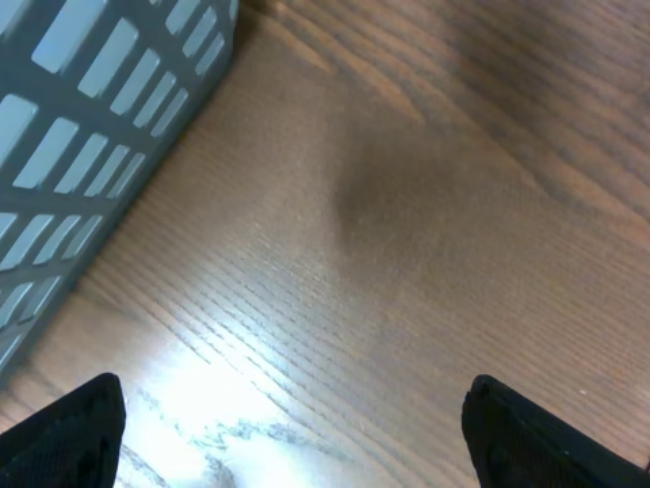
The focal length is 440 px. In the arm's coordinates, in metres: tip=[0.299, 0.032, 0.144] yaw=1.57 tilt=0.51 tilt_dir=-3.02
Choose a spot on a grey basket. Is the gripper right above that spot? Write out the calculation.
Grey basket: at (30, 99)
Where the gripper would land: (306, 316)
Offset right in the image ≈ -0.072 m
Offset up in the image ≈ 0.074 m
Image right, in the arm's axes = (cos(yaw), sin(yaw)) = (cos(1.57), sin(1.57)) = (0.001, 1.000)
Image up, in the arm's axes = (-sin(yaw), cos(yaw)) = (-1.000, 0.001)
Move = offset right × image right + offset up × image up = -0.072 × (0.001, 1.000) + 0.074 × (-1.000, 0.001) = (-0.074, -0.072) m
Target = tip + move = (0.299, 0.032) + (-0.074, -0.072) = (0.225, -0.040) m
Length of the move = √((-0.074)² + (-0.072)²) = 0.103 m
Lined up (within 0.02 m)? 0.103 ≥ 0.02, so no
